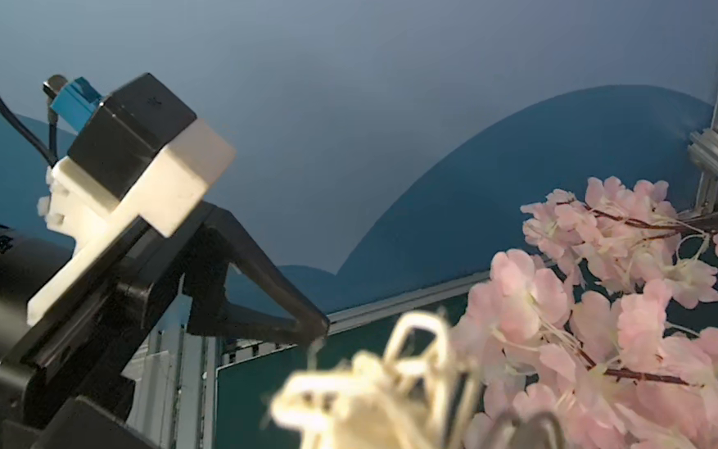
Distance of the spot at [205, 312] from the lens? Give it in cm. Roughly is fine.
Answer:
I'd estimate 27 cm.
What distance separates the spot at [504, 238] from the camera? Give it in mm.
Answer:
That's 802 mm.
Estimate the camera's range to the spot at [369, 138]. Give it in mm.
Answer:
The spot at [369, 138] sits about 662 mm away.
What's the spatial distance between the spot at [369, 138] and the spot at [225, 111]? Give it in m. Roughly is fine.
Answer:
It comes to 0.17 m.
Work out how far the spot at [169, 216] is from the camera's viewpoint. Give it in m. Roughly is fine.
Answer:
Maybe 0.20 m.
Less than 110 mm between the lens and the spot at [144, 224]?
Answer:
No
